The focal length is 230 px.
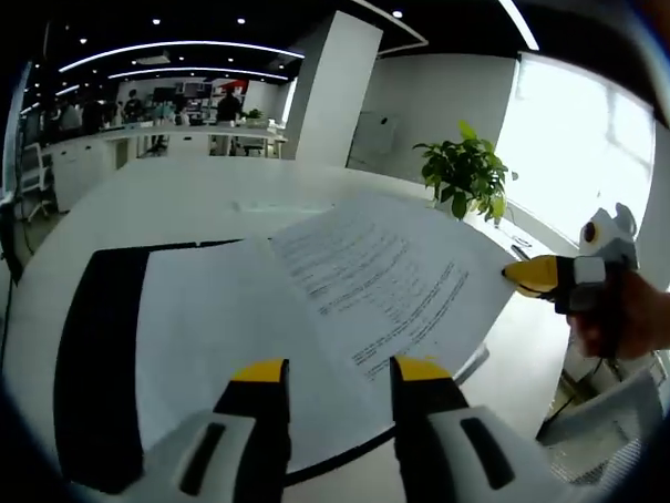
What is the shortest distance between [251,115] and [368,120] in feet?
9.624

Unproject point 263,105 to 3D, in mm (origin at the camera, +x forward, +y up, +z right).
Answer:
(5972, 4515, -2255)

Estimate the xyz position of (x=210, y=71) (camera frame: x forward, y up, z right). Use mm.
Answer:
(4361, 5041, -3513)

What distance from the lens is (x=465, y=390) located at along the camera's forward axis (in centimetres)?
18.9

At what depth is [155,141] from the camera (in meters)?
3.544

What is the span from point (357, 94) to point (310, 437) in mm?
3189

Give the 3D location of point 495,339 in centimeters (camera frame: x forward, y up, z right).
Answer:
(26.9, -13.1, 23.9)

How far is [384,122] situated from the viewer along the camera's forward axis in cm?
292.6

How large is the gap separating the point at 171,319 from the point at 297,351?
132 mm

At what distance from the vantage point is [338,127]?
8.752 feet

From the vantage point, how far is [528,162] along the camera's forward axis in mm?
1593

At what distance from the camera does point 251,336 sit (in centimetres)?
19.6

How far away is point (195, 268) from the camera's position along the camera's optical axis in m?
0.255

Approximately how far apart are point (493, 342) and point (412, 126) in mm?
3159

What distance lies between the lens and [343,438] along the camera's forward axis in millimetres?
131

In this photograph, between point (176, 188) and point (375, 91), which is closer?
point (176, 188)

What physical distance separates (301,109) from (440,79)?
188.9 centimetres

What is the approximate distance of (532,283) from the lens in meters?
0.133

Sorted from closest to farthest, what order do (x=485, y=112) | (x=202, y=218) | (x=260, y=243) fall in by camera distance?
(x=260, y=243) → (x=202, y=218) → (x=485, y=112)

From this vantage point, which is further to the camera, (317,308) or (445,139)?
(445,139)

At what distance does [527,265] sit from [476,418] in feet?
0.477

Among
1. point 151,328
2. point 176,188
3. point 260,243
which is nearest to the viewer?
point 151,328

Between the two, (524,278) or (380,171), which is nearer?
(524,278)
